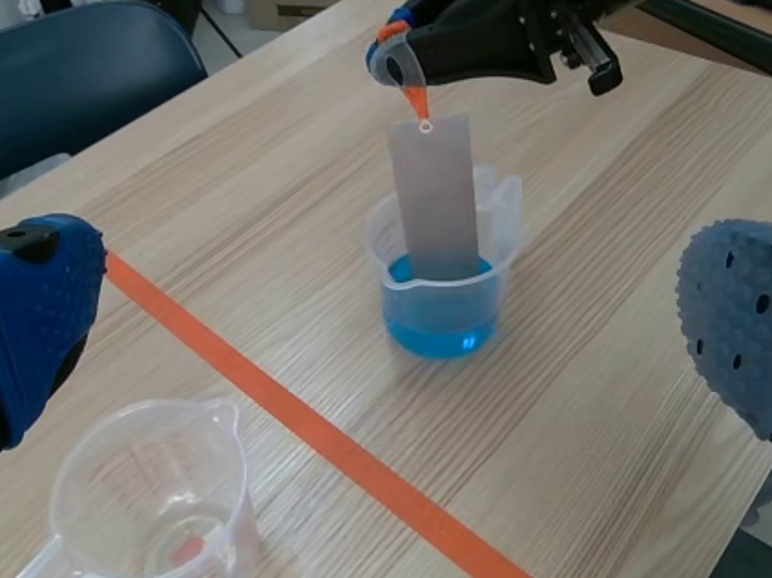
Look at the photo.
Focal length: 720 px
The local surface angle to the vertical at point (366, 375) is 90°.
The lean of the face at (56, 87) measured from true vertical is 27°.
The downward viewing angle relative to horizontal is 47°.
